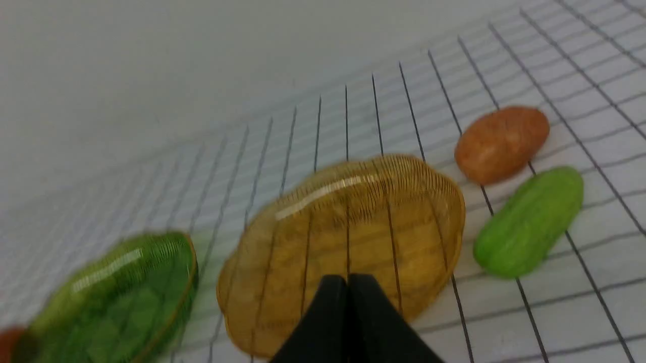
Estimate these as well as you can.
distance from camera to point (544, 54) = 577 millimeters.
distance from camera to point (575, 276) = 346 millimeters.
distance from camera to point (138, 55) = 739 millimeters.
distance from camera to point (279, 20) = 707 millimeters.
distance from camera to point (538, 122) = 428 millimeters.
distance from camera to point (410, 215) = 471 millimeters.
